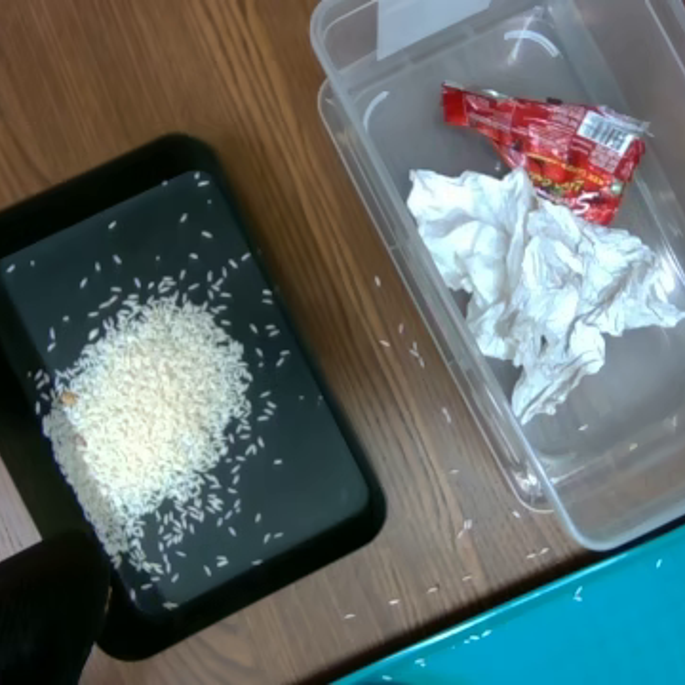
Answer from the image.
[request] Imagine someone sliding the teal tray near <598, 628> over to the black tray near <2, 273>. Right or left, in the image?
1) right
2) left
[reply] 2
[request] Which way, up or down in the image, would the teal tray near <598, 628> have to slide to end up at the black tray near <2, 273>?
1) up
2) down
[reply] 1
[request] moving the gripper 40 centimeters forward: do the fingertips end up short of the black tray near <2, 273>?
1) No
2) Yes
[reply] 1
